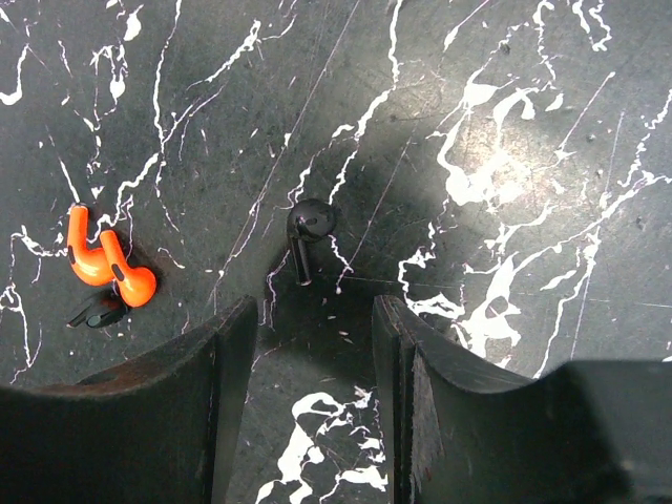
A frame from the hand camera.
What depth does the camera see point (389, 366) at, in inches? 4.4 in, roughly.
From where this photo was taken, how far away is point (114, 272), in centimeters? Close to 15.8 cm.
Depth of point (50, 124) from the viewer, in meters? About 0.163 m from the camera.
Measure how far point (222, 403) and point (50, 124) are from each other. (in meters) About 0.140 m apart.
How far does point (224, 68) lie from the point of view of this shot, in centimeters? 14.6 cm.
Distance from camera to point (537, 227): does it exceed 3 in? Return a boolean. true
